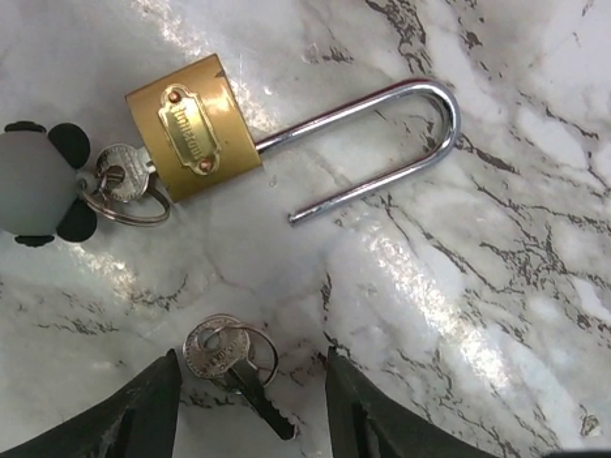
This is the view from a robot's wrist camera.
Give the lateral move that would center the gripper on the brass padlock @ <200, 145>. Lining my fingers up with the brass padlock @ <200, 145> takes a sideways move of 1.2 centimeters left.
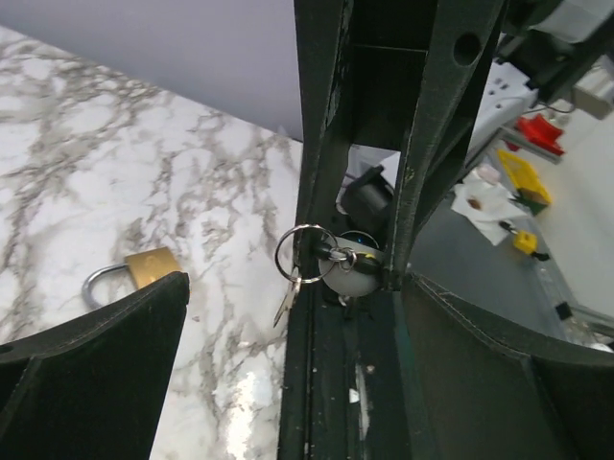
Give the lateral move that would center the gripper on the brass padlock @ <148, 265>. Lining my fingers up with the brass padlock @ <148, 265> takes a sideways move of 17.3 centimeters left.
